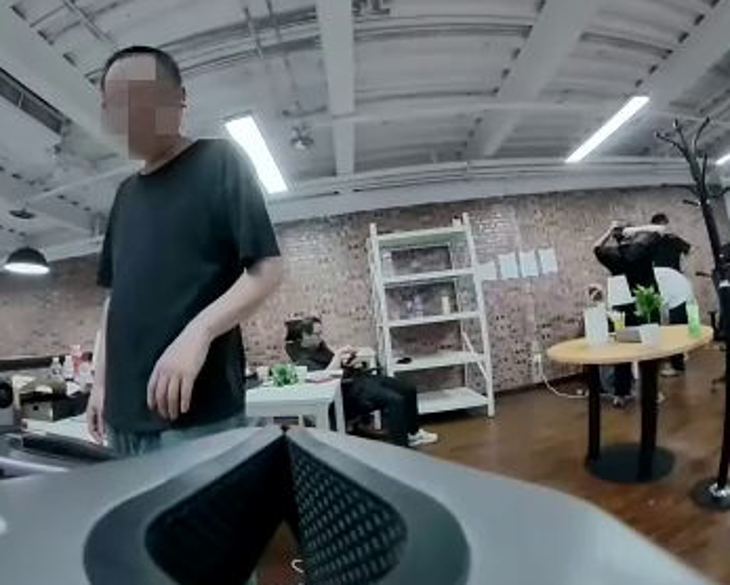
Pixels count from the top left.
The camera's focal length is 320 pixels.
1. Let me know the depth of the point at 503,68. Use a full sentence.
The distance from the camera to the point at 503,68 is 2.40 m.
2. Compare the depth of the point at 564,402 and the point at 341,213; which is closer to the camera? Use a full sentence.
When the point at 564,402 and the point at 341,213 are compared by distance to the camera, the closer is the point at 564,402.
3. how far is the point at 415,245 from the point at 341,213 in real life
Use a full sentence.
The 3D distance between the point at 341,213 and the point at 415,245 comes to 0.95 m.
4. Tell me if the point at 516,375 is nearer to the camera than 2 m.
no
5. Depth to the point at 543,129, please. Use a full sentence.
The point at 543,129 is at a depth of 3.51 m.
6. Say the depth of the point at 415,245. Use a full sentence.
The point at 415,245 appears at a camera distance of 3.66 m.
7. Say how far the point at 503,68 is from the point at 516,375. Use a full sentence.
The distance of the point at 503,68 from the point at 516,375 is about 3.20 m.
